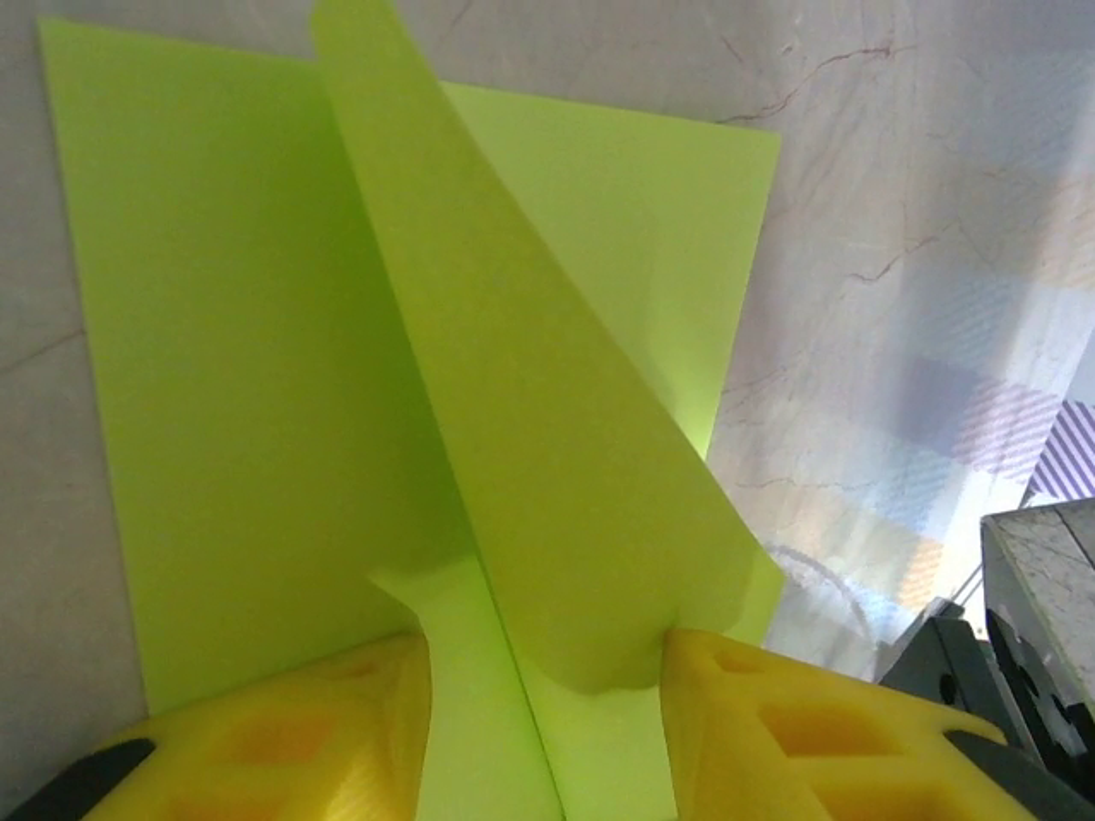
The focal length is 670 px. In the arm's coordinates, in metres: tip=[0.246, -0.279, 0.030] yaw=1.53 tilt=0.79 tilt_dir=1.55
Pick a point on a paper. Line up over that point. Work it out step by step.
Paper: at (286, 428)
Spot straight below the gripper: (543, 666)
Offset right in the picture ≈ -0.025 m
Offset up in the picture ≈ 0.041 m
Picture right, in the arm's axes = (cos(yaw), sin(yaw)) = (cos(1.53), sin(1.53)) = (0.041, 0.999)
Picture up, in the arm's axes = (-sin(yaw), cos(yaw)) = (-0.999, 0.041)
Move = offset right · picture right + offset up · picture up = -0.025 · (0.041, 0.999) + 0.041 · (-0.999, 0.041) = (-0.042, -0.023) m
Target = tip + move = (0.246, -0.279) + (-0.042, -0.023) = (0.204, -0.302) m
Distance to move = √((-0.042)² + (-0.023)²) = 0.048 m
Lined up to begin with (within 0.02 m)? 0.048 ≥ 0.02, so no
